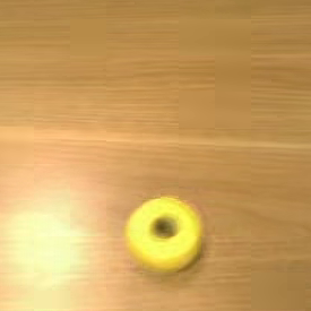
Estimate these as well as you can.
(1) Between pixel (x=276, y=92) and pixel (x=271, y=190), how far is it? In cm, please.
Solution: 10.3 cm
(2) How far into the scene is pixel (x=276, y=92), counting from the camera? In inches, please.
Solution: 15.4 in
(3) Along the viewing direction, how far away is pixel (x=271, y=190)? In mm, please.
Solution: 328 mm
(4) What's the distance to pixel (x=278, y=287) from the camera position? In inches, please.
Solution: 11.2 in
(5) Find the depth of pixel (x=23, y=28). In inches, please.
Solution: 17.1 in
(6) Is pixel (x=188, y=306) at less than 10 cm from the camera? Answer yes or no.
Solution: No
